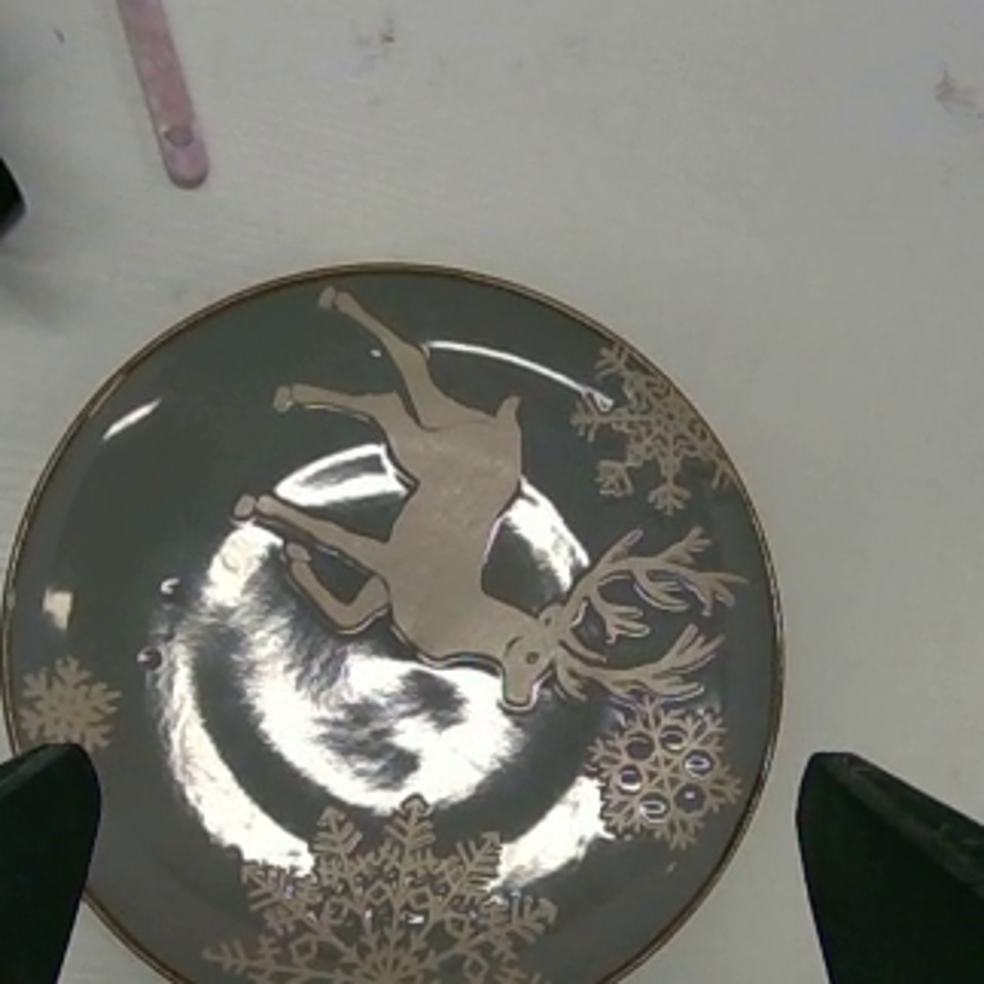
Measuring x from the photo's centre, increasing to the left, is the pink-handled knife at (x=147, y=25)'s horizontal error negative or positive?
A) negative
B) positive
-> B) positive
Suppose the picture is shown in a mirror. Does the pink-handled knife at (x=147, y=25) then appear on the left?
A) no
B) yes
-> A) no
